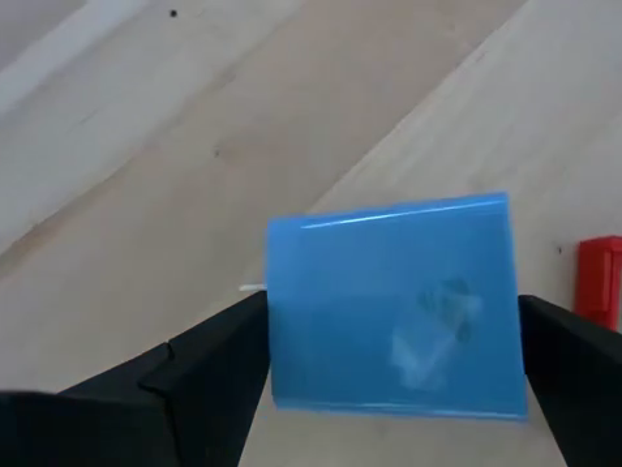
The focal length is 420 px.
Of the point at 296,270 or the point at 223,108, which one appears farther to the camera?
the point at 223,108

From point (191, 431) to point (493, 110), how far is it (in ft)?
0.39

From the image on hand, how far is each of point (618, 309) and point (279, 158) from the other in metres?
0.10

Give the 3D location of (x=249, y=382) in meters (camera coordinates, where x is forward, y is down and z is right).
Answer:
(0.090, 0.031, -0.013)

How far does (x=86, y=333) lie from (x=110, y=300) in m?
0.01

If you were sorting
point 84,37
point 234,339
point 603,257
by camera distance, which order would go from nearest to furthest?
point 234,339 < point 603,257 < point 84,37

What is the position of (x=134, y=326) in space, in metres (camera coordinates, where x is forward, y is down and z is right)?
(0.123, 0.026, -0.049)

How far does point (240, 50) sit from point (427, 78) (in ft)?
0.19

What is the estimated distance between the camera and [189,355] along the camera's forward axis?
7.3 centimetres

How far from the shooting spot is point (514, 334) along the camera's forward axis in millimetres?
81

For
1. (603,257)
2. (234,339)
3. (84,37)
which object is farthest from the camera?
(84,37)

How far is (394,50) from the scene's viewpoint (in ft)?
0.42

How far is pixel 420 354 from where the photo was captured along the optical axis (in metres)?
0.09

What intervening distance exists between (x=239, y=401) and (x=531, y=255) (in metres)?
0.09

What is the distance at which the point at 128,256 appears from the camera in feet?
0.41

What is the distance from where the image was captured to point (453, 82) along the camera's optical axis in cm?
12.7

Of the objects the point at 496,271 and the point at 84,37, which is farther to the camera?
the point at 84,37

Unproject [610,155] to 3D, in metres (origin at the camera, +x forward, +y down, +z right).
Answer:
(0.123, -0.024, 0.094)

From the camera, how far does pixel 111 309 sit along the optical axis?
0.12 m

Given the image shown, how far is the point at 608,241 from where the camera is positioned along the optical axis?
0.358 feet

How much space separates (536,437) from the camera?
0.12 m

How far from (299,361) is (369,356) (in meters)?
0.02

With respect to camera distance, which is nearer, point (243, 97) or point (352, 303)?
point (352, 303)
